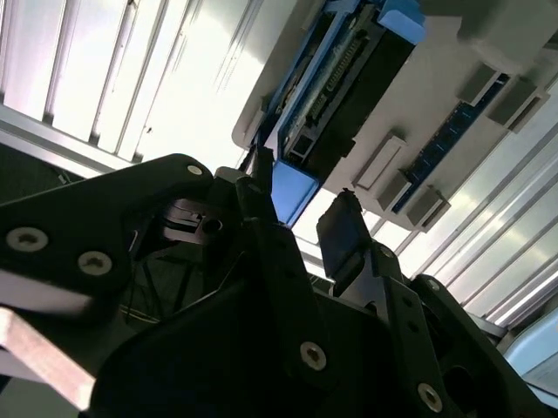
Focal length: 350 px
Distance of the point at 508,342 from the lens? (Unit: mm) 418 mm.
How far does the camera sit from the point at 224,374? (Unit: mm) 62 mm.
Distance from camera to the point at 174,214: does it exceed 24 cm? No.
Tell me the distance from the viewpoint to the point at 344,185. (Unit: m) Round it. 0.32 m.
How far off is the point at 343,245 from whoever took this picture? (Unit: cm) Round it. 13 cm.
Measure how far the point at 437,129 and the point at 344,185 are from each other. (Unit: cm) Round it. 9 cm.
